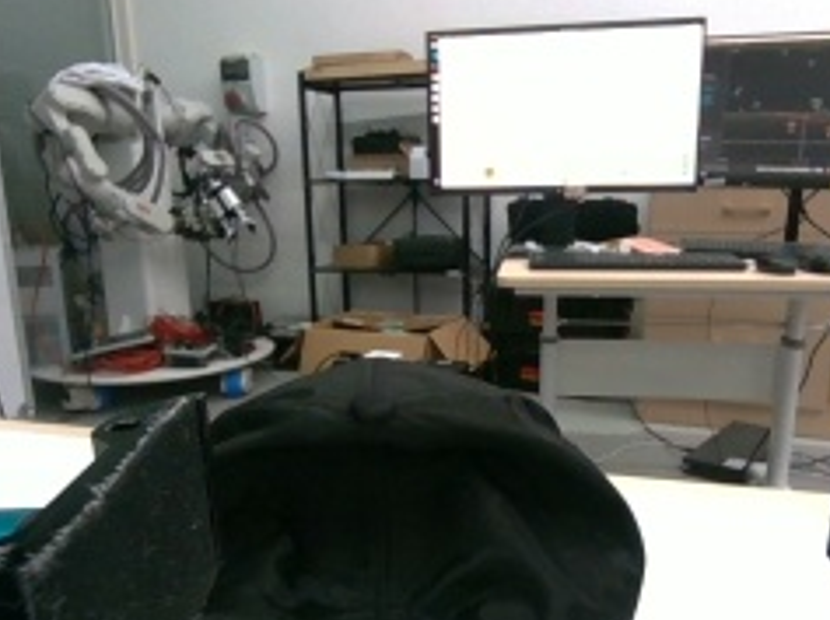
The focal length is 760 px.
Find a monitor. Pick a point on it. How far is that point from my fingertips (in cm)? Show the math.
Where the fingertips would meet: at (505, 435), depth ≈ 11.2 cm
Monitor: at (565, 103), depth ≈ 173.3 cm
Ahead = object depth − fingertip depth = 173.3 − 11.2 = 162.1 cm
Right of the fingertips ≈ 26.5 cm
Down from the fingertips ≈ -66.1 cm
Straight-line distance = √(ahead² + right² + down²) = √(162.1² + 26.5² + (-66.1)²) = 177.1 cm
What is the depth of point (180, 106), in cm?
320.2
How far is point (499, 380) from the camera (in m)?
3.090
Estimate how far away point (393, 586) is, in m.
0.296
